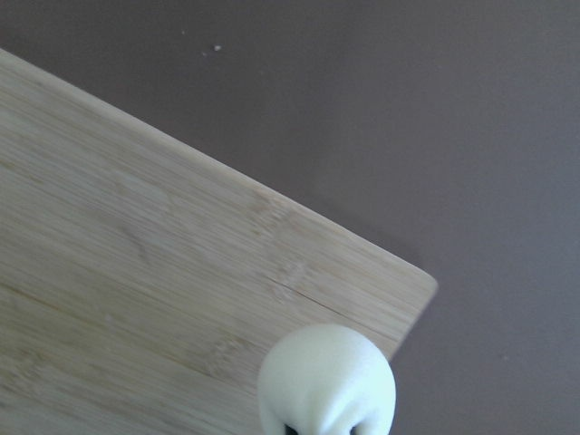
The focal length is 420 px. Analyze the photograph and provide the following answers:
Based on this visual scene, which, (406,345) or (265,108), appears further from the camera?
(406,345)

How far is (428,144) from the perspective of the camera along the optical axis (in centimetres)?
20.1

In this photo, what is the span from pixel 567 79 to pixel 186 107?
0.180 m

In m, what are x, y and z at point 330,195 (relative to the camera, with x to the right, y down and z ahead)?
(0.019, -0.012, 0.202)

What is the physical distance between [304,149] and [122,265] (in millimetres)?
96

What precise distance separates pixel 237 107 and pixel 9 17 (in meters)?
0.099

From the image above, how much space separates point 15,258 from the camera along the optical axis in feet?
0.588

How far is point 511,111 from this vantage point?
0.201 m

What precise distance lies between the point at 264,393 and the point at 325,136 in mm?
115

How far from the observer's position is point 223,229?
186 mm

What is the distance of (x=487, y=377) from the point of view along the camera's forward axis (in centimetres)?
22.5

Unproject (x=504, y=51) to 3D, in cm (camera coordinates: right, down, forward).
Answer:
(10.0, -7.9, 19.6)

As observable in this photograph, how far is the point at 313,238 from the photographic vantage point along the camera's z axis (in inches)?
7.56

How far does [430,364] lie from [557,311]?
0.073 metres

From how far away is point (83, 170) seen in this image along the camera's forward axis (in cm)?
17.5

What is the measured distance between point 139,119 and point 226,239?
0.214ft

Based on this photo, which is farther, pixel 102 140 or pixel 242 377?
pixel 242 377

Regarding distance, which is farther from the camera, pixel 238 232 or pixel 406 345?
pixel 406 345

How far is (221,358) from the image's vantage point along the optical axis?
7.81 inches

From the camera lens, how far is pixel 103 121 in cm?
17.3

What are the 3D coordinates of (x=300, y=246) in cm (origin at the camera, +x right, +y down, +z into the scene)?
(0.5, 1.2, 19.2)
